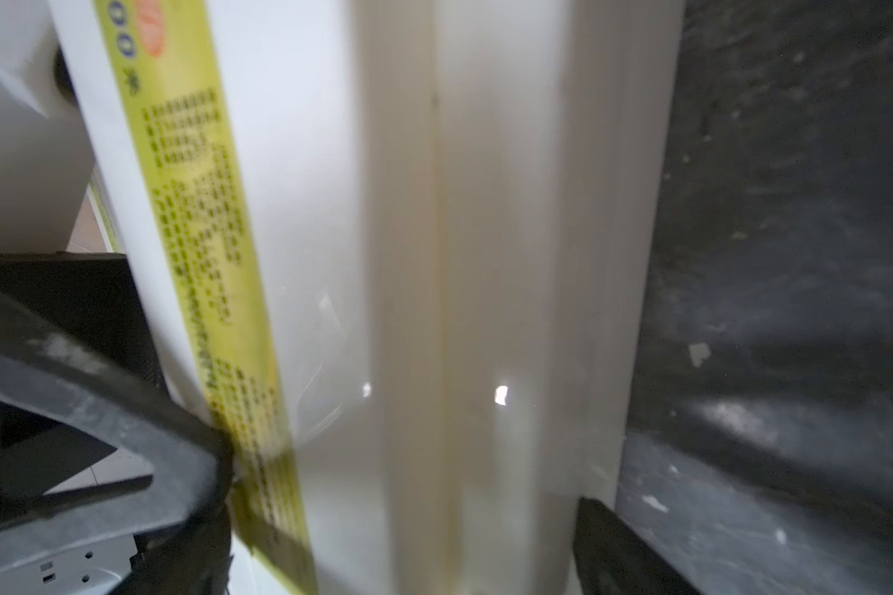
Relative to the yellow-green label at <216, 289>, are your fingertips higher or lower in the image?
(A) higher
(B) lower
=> B
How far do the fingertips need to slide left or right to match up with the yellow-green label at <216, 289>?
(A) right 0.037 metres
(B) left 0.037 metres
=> B
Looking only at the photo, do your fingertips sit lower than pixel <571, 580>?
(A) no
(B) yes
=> A
